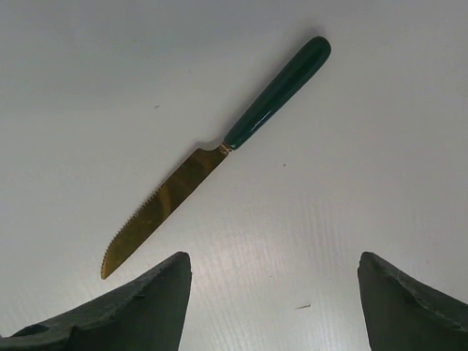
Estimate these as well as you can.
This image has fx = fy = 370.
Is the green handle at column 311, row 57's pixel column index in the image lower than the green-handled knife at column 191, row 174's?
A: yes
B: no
B
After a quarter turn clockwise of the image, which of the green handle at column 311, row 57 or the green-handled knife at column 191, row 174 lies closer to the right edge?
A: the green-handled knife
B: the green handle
B
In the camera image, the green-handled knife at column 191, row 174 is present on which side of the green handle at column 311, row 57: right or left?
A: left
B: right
A
